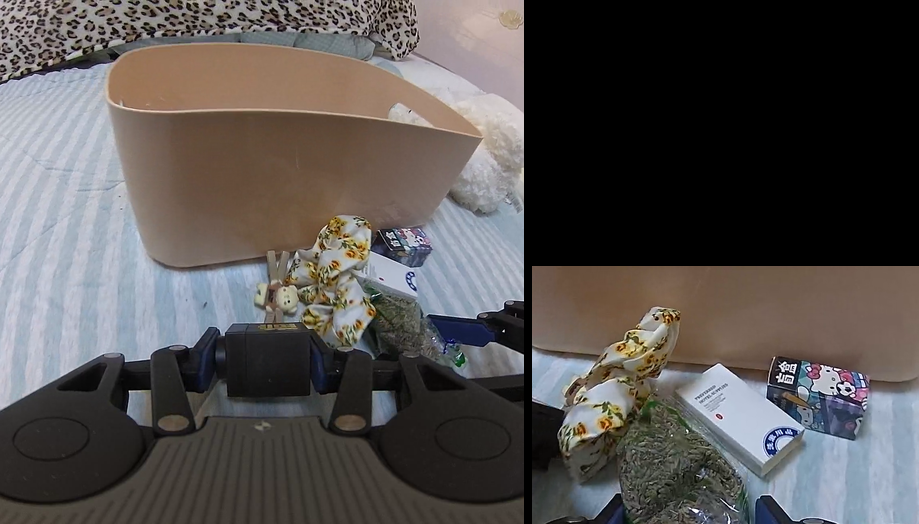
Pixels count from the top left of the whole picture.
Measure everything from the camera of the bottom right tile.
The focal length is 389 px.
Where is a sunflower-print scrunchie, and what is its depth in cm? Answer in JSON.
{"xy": [619, 392], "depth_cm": 15.8}
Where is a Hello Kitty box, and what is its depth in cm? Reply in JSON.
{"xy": [818, 395], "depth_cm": 17.4}
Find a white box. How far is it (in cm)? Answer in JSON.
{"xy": [742, 415], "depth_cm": 17.8}
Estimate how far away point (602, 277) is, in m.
0.18
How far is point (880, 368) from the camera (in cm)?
19.0
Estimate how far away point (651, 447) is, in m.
0.13
